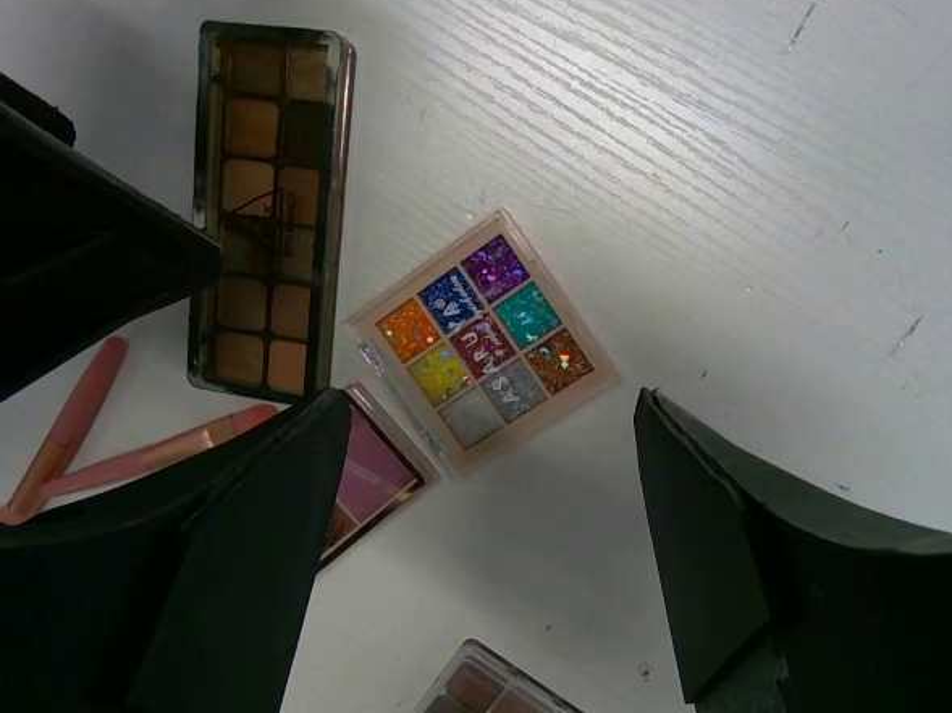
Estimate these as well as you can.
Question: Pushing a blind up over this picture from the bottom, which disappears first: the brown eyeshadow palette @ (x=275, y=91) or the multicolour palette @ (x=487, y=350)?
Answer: the multicolour palette

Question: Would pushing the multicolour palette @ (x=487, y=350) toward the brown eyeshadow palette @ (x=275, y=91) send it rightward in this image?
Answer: no

